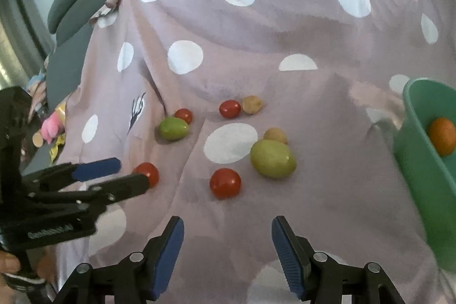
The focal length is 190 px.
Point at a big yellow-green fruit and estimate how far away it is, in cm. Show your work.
Location: (273, 158)
Edge pixels: (250, 153), (296, 165)
Apparent size = √((296 − 250)² + (165 − 153)²) = 48 px
Physical size ≈ 4.4 cm
Distance from the camera = focal length × physical size ÷ apparent size = 190 × 4.4 ÷ 48 = 17.4 cm
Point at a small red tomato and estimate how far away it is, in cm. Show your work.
Location: (230, 108)
Edge pixels: (218, 109), (241, 109)
Apparent size = 241 − 218 = 23 px
Physical size ≈ 3.1 cm
Distance from the camera = focal length × physical size ÷ apparent size = 190 × 3.1 ÷ 23 = 25.6 cm
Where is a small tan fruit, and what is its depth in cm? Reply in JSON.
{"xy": [275, 135], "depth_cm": 19.0}
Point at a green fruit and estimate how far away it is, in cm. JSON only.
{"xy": [173, 128], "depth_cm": 25.2}
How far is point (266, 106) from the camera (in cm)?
25.6
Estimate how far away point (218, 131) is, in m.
0.254
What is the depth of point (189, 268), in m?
0.128
